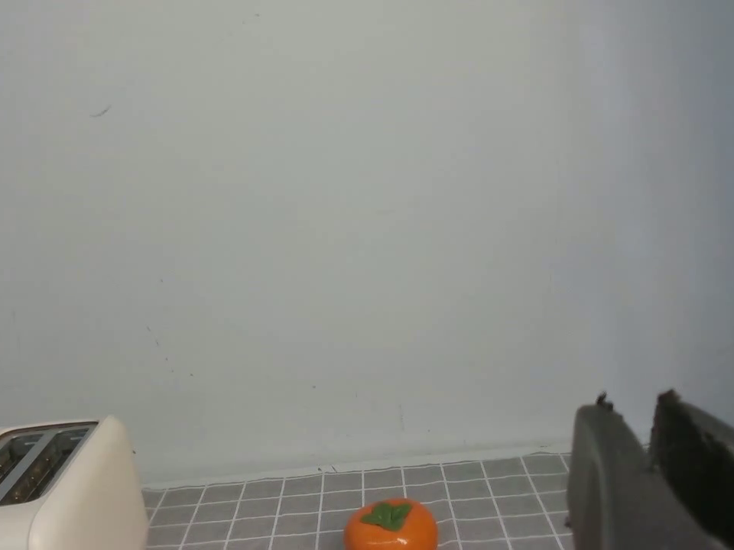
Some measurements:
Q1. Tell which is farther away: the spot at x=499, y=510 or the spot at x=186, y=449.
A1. spot at x=186, y=449

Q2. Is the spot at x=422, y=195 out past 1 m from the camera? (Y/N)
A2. N

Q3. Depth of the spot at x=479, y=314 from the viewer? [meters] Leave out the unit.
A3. 0.776

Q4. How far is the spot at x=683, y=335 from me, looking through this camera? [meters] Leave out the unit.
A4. 0.782

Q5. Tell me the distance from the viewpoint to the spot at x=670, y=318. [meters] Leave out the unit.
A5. 0.776

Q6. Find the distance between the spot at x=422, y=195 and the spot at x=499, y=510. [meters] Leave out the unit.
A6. 0.334

